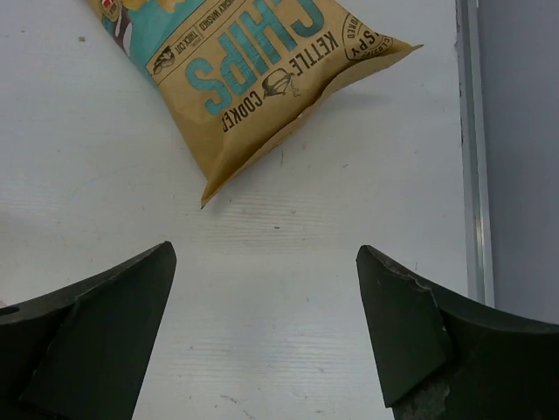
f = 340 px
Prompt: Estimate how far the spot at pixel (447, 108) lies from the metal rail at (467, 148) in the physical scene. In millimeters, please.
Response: Approximately 46 millimetres.

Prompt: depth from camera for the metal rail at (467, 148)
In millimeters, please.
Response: Approximately 356 millimetres.

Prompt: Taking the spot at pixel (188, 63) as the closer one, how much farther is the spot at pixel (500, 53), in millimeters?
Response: Approximately 96 millimetres.

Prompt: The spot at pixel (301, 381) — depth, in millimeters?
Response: Approximately 314 millimetres.

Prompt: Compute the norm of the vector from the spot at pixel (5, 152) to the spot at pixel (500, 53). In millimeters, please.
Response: Approximately 509 millimetres.

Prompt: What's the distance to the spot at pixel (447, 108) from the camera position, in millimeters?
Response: Approximately 355 millimetres.

